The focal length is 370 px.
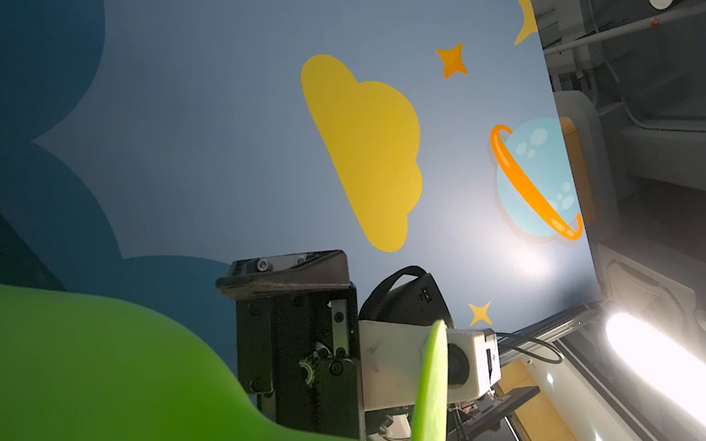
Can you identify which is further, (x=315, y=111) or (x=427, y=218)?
(x=427, y=218)

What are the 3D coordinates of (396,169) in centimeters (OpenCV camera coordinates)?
(8.9, -8.6, 72.0)

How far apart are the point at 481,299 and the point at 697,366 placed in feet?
1.275

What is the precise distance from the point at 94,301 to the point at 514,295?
2.678 ft

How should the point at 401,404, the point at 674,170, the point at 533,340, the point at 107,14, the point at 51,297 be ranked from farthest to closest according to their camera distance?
the point at 674,170
the point at 533,340
the point at 107,14
the point at 401,404
the point at 51,297

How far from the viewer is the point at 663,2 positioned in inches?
58.48

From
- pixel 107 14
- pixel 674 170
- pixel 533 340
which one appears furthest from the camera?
pixel 674 170

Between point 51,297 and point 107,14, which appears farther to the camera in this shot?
point 107,14

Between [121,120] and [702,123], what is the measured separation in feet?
9.262

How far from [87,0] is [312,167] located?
1.263 feet

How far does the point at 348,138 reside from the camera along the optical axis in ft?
2.310

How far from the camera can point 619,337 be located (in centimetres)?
66.4

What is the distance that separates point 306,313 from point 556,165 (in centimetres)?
69.0

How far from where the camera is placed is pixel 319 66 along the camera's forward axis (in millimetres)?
672

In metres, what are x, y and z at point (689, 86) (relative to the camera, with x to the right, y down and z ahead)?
(2.372, -0.884, 2.410)

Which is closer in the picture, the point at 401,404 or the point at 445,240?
the point at 401,404

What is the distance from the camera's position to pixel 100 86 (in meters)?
0.678

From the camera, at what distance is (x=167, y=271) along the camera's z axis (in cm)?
76.2

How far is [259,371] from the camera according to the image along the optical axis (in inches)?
8.33

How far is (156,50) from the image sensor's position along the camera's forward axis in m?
0.665

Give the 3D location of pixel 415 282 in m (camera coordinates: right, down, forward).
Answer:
(0.053, 0.049, 0.301)

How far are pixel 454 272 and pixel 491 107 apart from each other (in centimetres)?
31.7

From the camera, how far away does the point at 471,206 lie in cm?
74.2
